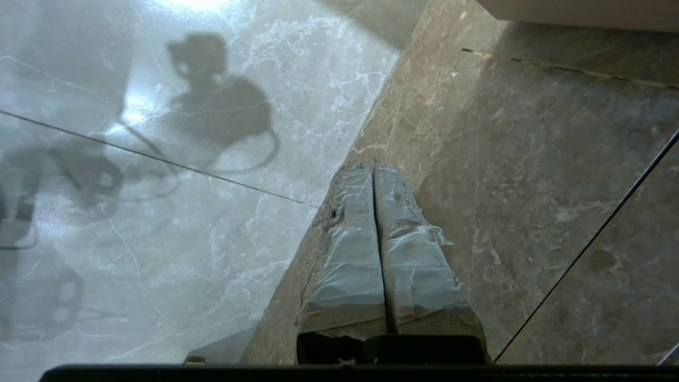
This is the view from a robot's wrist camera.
<question>The surface at (93, 358) and the surface at (565, 20): which one is nearer to the camera?</question>
<answer>The surface at (565, 20).</answer>
<question>Say which is nearer to the lens: the surface at (510, 15) or the surface at (308, 234).</question>
<answer>The surface at (510, 15).</answer>
<question>the depth at the surface at (386, 155)? No need to be exact.</question>
<answer>0.54 meters.</answer>
<question>Compute the depth of the surface at (553, 24) in camera coordinates. No need to be exact.</question>
<answer>0.34 meters.</answer>
<question>Would the surface at (379, 21) be more than 0.3 meters from the camera in this shot?</question>
<answer>Yes.</answer>
